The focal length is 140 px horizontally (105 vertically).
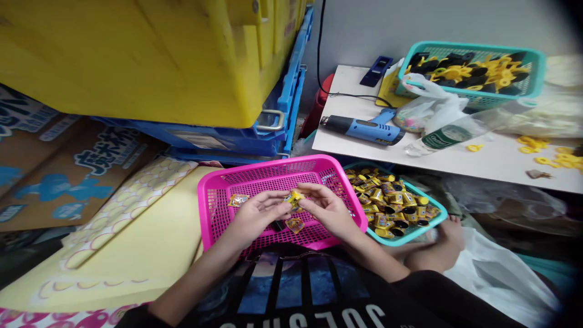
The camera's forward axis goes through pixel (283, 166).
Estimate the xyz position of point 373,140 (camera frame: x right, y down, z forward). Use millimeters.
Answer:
(282, -106, 446)

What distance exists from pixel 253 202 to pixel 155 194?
0.357m

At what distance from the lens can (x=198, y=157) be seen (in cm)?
49.0

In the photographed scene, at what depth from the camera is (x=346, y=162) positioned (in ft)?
2.037

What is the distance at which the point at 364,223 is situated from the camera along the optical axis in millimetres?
320

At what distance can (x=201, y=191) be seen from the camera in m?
0.330

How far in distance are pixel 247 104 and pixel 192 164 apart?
38.8 centimetres

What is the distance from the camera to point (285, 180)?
0.434 m

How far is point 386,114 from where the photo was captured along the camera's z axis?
0.481 metres

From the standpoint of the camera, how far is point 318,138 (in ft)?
1.606

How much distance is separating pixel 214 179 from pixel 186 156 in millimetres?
242

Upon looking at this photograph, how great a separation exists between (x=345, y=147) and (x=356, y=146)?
0.120 feet

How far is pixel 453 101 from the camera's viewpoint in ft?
1.347

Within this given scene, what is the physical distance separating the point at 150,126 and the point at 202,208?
255mm

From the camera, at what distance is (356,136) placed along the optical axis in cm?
46.6

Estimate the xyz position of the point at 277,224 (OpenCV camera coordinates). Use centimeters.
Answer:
(-1.5, 20.8, 38.1)

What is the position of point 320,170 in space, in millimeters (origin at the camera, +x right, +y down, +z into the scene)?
(113, 18, 425)

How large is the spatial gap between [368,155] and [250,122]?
1.354 feet
